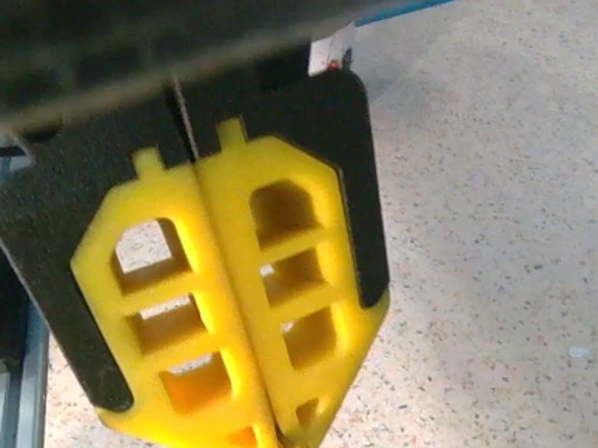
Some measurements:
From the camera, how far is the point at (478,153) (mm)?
That's 452 millimetres.
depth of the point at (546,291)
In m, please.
The camera is 0.339 metres from the point at (546,291).
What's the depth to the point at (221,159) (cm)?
Estimated at 8.1 centimetres.
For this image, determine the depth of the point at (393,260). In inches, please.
The point at (393,260) sits about 14.9 inches away.
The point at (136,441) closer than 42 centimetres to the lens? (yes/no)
Yes
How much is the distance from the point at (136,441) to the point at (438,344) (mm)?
~168 millimetres
